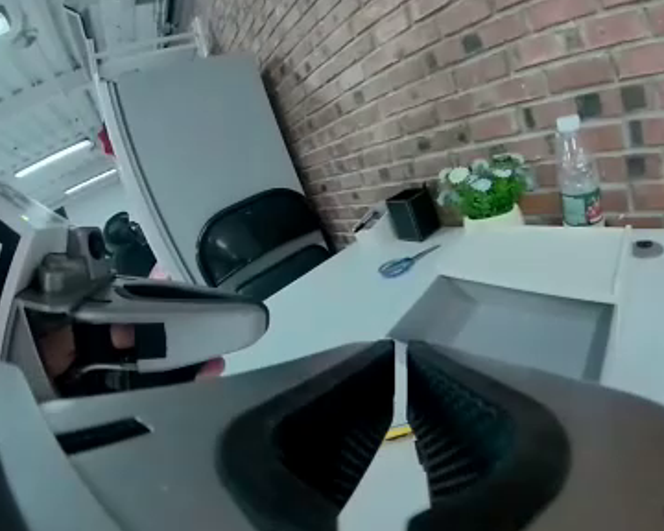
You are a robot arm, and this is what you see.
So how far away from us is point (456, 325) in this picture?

Relative to the camera, point (456, 325) sits at a depth of 0.364 m.

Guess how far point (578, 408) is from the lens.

The depth of point (578, 408) is 0.050 m.

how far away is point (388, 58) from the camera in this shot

As far as I can tell, point (388, 58) is 0.543 m from the camera.

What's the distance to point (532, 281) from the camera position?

Point (532, 281) appears at a camera distance of 0.269 m.

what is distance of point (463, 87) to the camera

Seen from the camera, point (463, 87) lies at a depth of 0.444 m.

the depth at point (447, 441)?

Point (447, 441) has a depth from the camera of 0.084 m.

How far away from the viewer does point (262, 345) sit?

In camera coordinates, point (262, 345) has a depth of 0.559 m.

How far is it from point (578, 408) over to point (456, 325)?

The straight-line distance between point (578, 408) and point (456, 325) is 0.337 m.

